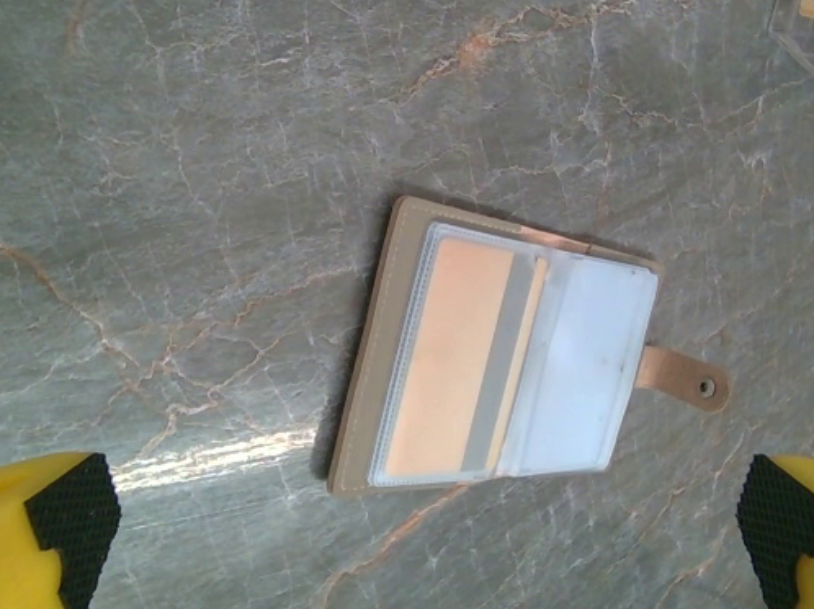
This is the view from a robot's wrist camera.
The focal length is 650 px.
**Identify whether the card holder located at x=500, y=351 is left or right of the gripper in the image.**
right

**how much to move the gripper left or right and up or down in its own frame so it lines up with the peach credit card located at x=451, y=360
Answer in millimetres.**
right 9 millimetres, down 65 millimetres

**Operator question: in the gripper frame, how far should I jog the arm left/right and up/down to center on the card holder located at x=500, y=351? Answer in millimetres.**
right 28 millimetres, down 70 millimetres

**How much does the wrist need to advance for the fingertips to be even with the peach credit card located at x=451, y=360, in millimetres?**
121 millimetres

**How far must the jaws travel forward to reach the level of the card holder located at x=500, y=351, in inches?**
5.2 inches

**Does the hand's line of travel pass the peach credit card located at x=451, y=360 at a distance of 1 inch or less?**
no

